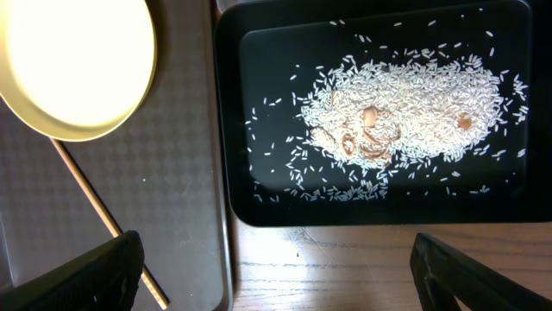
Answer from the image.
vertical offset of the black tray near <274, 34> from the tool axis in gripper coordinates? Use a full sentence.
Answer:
The up/down offset of the black tray near <274, 34> from the tool axis, in the tool frame, is 6.4cm up.
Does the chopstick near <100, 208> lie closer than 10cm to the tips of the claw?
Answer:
No.
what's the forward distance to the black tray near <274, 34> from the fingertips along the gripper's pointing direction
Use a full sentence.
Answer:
Along the gripper's pointing direction, the black tray near <274, 34> lies ahead of the fingertips by 21.0cm.
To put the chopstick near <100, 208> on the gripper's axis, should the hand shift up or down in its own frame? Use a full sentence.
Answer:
In the tool frame, pointing straight at the chopstick near <100, 208> requires the gripper to move down.
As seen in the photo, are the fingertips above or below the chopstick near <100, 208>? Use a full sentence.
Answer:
In the photo, the fingertips are below the chopstick near <100, 208>.
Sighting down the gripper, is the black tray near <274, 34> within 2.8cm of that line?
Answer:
No.
